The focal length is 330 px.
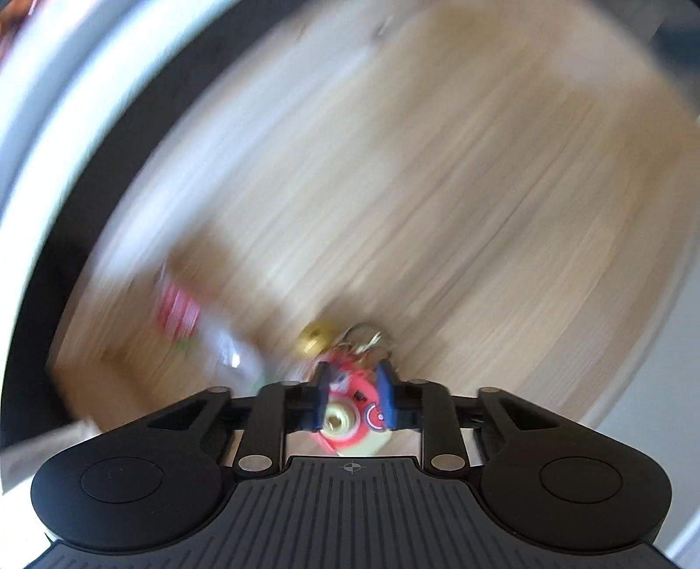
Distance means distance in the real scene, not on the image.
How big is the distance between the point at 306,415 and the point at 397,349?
3.38 inches

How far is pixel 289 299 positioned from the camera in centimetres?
18.2

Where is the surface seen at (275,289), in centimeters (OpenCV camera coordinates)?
(-4.2, -0.1, 18.3)

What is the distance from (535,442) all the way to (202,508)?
0.070 m

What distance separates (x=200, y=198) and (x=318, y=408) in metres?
0.142

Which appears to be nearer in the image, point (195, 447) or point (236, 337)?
point (195, 447)

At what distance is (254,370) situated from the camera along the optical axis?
0.182m

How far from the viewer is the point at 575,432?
60 mm

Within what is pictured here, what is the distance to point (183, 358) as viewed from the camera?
18.8 cm

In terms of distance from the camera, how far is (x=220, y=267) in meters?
0.182

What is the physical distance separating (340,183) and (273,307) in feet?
0.260

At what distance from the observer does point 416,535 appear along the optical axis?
0.040 meters

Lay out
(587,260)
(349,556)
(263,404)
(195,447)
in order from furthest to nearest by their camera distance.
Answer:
(587,260) → (263,404) → (195,447) → (349,556)

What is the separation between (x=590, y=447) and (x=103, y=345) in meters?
0.266

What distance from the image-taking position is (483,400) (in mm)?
89

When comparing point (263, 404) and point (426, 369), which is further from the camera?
point (426, 369)

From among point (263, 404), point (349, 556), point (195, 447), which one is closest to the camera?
point (349, 556)

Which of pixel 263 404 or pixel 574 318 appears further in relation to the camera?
pixel 574 318

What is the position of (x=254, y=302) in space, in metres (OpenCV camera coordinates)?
(-0.055, 0.007, 0.183)

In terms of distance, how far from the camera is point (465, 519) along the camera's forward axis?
0.138 feet

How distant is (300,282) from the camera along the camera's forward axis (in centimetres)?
18.2

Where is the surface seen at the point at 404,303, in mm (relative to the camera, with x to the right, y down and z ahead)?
(30, 7, 175)
